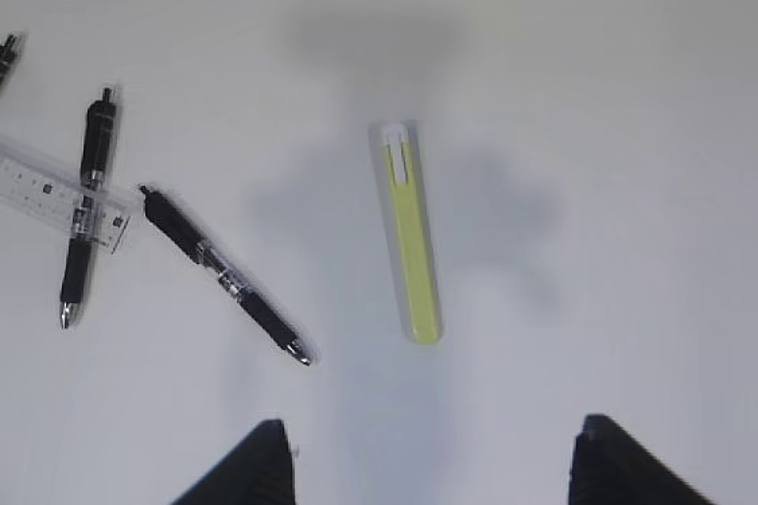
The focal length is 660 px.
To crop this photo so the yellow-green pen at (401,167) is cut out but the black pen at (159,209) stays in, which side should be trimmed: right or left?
right

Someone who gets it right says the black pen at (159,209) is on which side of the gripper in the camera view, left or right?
left

